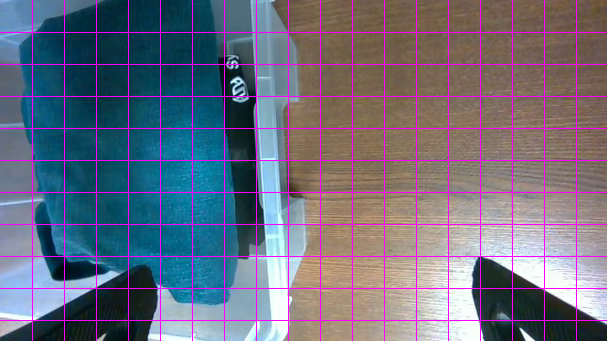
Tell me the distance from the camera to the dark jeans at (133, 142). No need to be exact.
approx. 23 cm
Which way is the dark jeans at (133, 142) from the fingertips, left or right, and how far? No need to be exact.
left by 13 cm
